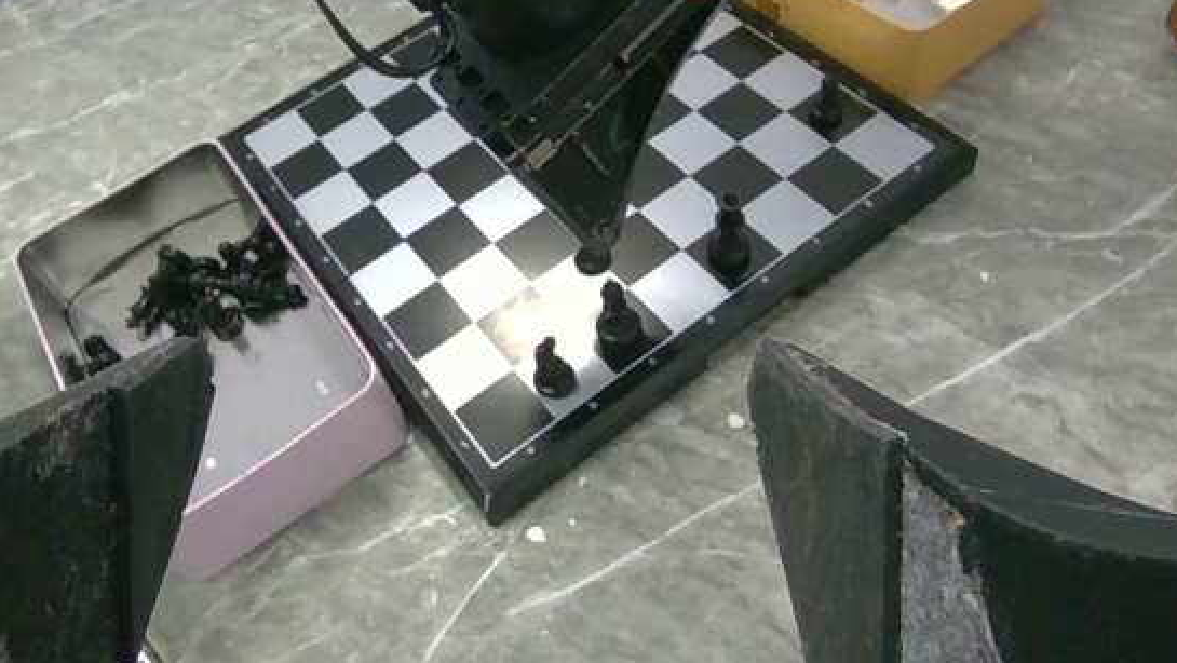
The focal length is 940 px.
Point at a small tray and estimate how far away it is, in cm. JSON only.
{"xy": [327, 437], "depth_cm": 37.3}
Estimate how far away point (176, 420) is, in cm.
13.6
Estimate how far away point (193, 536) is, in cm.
36.2
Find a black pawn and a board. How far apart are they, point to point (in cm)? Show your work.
Black pawn: at (728, 251), depth ≈ 41.2 cm
Board: at (437, 251), depth ≈ 45.2 cm
Offset in the image plane ≈ 13.1 cm
Depth offset = 45.2 - 41.2 = 4.0 cm
Distance = sqrt(offset in the image plane^2 + depth offset^2) = sqrt(13.1^2 + 4.0^2) = 13.7 cm
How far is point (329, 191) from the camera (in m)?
0.490
